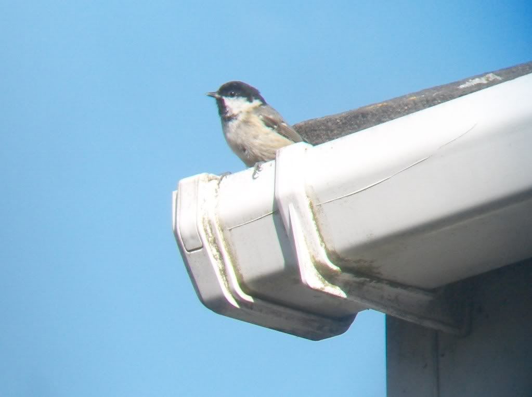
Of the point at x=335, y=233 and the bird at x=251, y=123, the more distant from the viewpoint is the bird at x=251, y=123.
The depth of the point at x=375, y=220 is 40.2 cm.
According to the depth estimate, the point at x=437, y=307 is 43.7 cm from the camera.
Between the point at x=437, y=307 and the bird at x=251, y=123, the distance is 28.3 cm.
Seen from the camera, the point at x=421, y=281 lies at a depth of 42.9 cm.
